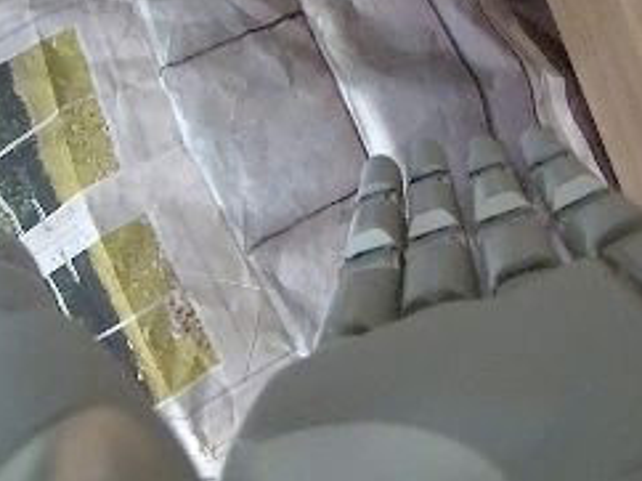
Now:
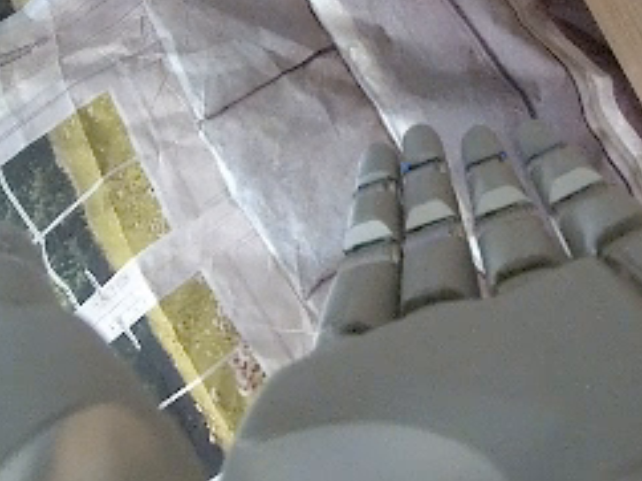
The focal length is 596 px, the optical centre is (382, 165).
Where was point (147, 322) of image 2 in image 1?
[88, 257]
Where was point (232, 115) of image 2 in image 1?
[193, 66]
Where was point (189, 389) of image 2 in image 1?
[123, 326]
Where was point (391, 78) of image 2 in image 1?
[353, 50]
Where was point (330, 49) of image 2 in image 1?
[297, 14]
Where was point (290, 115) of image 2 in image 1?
[250, 73]
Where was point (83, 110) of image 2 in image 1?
[47, 42]
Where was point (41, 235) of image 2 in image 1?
out of view
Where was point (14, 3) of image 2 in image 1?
out of view
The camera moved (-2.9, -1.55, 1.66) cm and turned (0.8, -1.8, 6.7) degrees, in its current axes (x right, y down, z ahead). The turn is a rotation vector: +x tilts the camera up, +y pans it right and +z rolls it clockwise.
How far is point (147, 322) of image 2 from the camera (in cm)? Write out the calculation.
Same point in image 1: (88, 257)
Lens distortion: small, but non-square pixels can throw off triangulation
Estimated depth ≈ 52.8 cm
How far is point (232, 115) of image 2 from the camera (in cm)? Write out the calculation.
Same point in image 1: (193, 66)
Lens distortion: small, but non-square pixels can throw off triangulation
Estimated depth ≈ 54.6 cm
